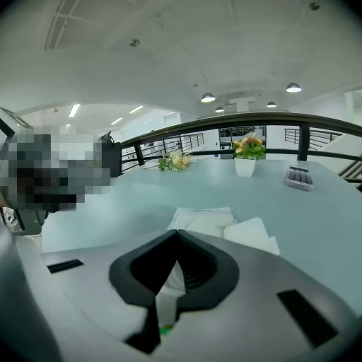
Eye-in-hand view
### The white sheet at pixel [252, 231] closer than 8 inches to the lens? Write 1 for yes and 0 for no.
1

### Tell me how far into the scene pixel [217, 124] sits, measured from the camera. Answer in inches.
24.3 inches

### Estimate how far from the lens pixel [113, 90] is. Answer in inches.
68.0 inches

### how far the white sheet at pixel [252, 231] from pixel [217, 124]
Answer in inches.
26.6 inches

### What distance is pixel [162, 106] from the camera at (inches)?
126.4 inches

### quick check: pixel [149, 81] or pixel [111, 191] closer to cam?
pixel [111, 191]

